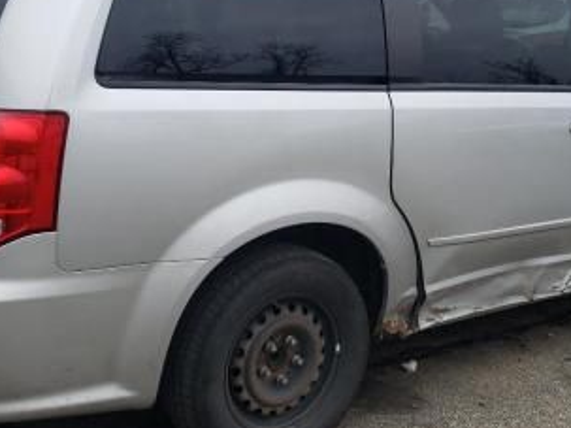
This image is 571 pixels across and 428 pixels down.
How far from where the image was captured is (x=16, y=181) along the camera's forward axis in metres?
2.55

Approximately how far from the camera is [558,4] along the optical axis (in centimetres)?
386

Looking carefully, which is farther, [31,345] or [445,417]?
[445,417]

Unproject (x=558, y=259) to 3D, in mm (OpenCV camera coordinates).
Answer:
(1105, 182, 3937)

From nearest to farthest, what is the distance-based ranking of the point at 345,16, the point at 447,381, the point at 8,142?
1. the point at 8,142
2. the point at 345,16
3. the point at 447,381

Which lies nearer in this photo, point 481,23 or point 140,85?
point 140,85

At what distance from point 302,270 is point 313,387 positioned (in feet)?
1.48

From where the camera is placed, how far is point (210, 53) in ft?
9.45

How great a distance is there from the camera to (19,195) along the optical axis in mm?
2553

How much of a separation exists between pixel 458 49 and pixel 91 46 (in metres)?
1.41

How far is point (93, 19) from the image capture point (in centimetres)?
266

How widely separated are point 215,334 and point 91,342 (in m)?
0.38

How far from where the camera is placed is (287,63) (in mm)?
3036

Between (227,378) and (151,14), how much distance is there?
1113 millimetres

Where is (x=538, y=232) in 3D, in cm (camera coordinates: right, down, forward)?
(98, 7, 376)

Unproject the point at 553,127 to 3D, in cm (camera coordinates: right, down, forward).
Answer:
(102, -33, 369)

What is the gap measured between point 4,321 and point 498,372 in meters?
2.17

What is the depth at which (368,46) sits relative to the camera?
3.21 metres

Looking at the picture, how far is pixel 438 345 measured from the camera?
4267mm

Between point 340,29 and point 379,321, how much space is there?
1033 millimetres

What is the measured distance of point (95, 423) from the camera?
343 cm

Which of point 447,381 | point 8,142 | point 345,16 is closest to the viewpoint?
point 8,142

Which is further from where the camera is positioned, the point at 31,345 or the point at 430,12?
the point at 430,12
